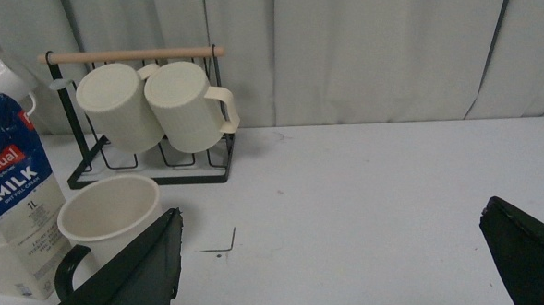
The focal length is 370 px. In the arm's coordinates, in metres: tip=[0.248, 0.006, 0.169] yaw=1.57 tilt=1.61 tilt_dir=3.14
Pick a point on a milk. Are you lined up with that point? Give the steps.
Milk: at (19, 197)
Where the gripper would land if lowered straight down: below the image
Offset right in the image ~ -0.247 m
Offset up in the image ~ 0.175 m
Image right, in the arm's axes = (cos(yaw), sin(yaw)) = (cos(1.57), sin(1.57)) = (0.001, 1.000)
Image up, in the arm's axes = (-sin(yaw), cos(yaw)) = (-1.000, 0.001)
Move = offset right * image right + offset up * image up = -0.247 * (0.001, 1.000) + 0.175 * (-1.000, 0.001) = (-0.175, -0.247) m
Goal = tip + move = (0.248, 0.006) + (-0.175, -0.247) = (0.073, -0.241) m
Distance to move = sqrt((-0.175)**2 + (-0.247)**2) = 0.303 m
Lined up (within 0.02 m)? 0.303 >= 0.02, so no
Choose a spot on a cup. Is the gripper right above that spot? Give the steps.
Cup: at (110, 220)
Where the gripper would land if lowered straight down: below the image
Offset right in the image ~ -0.211 m
Offset up in the image ~ 0.231 m
Image right, in the arm's axes = (cos(yaw), sin(yaw)) = (cos(1.57), sin(1.57)) = (0.001, 1.000)
Image up, in the arm's axes = (-sin(yaw), cos(yaw)) = (-1.000, 0.001)
Move = offset right * image right + offset up * image up = -0.211 * (0.001, 1.000) + 0.231 * (-1.000, 0.001) = (-0.231, -0.211) m
Goal = tip + move = (0.248, 0.006) + (-0.231, -0.211) = (0.017, -0.205) m
Distance to move = sqrt((-0.231)**2 + (-0.211)**2) = 0.313 m
Lined up (within 0.02 m)? 0.313 >= 0.02, so no
